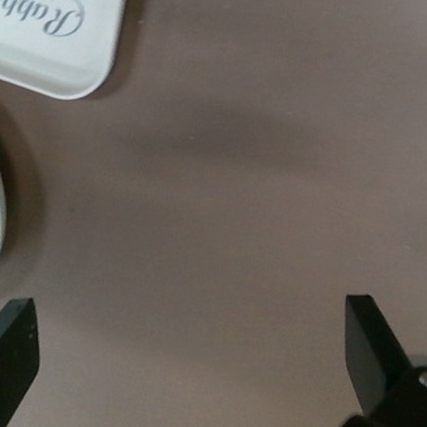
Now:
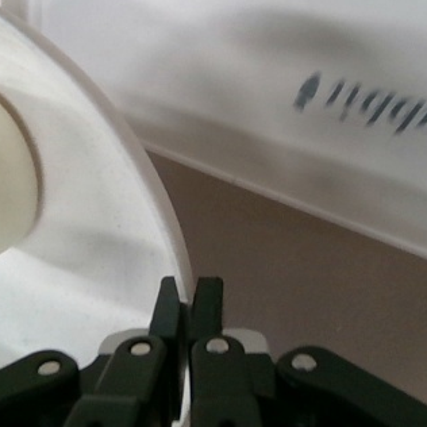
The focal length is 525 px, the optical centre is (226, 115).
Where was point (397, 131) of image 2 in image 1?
[22, 20]
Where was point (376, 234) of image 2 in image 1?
[11, 82]
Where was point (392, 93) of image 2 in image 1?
out of view
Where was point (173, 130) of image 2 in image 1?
out of view
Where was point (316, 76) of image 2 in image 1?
out of view
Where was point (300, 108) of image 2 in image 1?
out of view
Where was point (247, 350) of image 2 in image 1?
on the gripper
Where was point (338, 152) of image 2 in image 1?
out of view
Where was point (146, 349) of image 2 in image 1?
on the gripper
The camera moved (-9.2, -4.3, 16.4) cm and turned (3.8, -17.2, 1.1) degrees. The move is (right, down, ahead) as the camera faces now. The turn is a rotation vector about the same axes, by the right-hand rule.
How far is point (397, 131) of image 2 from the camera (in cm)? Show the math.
Same point in image 1: (22, 20)
Lens distortion: small
Without the rotation = (22, 20) rotated by (-3.8, 17.2, -1.1) degrees = (189, 63)
Shift in x = 189 - 397 = -208 px
Pixels from centre = 189 - 226 = -37 px
Depth = (focal length * move right - pixels from centre * move ahead) / shift = (525 * (-9.2) - (-37) * 16.4) / (-208) = (-4830 - (-606.8)) / (-208) = -4223.2 / (-208) = 20.3 cm
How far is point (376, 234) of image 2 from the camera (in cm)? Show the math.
Same point in image 1: (11, 82)
Lens distortion: small
Without the rotation = (11, 82) rotated by (-3.8, 17.2, -1.1) degrees = (179, 121)
Shift in x = 179 - 376 = -197 px
Pixels from centre = 179 - 226 = -47 px
Depth = (focal length * move right - pixels from centre * move ahead) / shift = (525 * (-9.2) - (-47) * 16.4) / (-197) = (-4830 - (-770.8)) / (-197) = -4059.2 / (-197) = 20.6 cm
